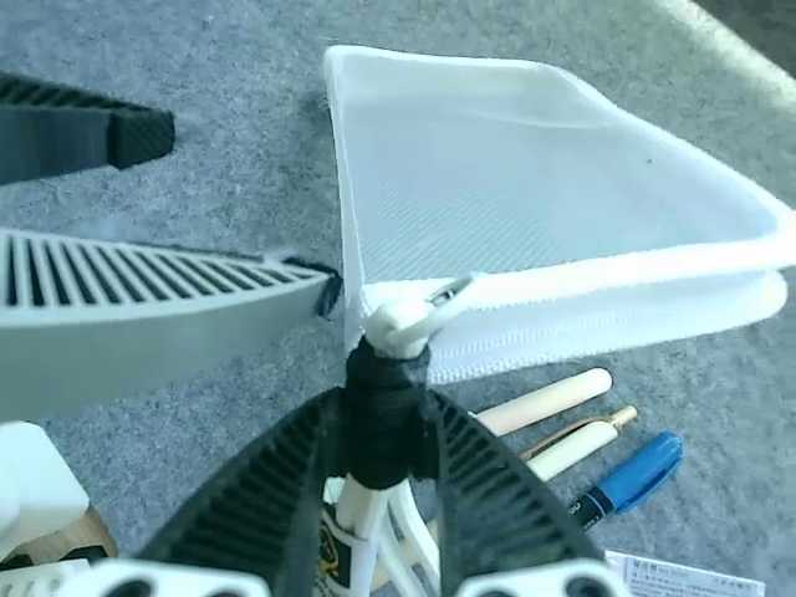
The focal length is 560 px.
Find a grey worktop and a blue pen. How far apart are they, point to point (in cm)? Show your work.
Grey worktop: pixel (225, 75), depth ≈ 31.0 cm
Blue pen: pixel (634, 473), depth ≈ 22.5 cm
Difference in the image plane ≈ 27.2 cm
Depth difference = 31.0 - 22.5 = 8.5 cm
Straight-line distance = sqrt(difference in the image plane^2 + depth difference^2) = sqrt(27.2^2 + 8.5^2) = 28.5 cm
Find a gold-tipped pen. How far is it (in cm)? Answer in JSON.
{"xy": [578, 440], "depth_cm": 23.1}
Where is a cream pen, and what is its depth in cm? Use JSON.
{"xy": [547, 401], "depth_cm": 23.8}
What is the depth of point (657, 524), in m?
0.228
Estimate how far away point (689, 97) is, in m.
0.312
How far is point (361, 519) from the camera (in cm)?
12.5
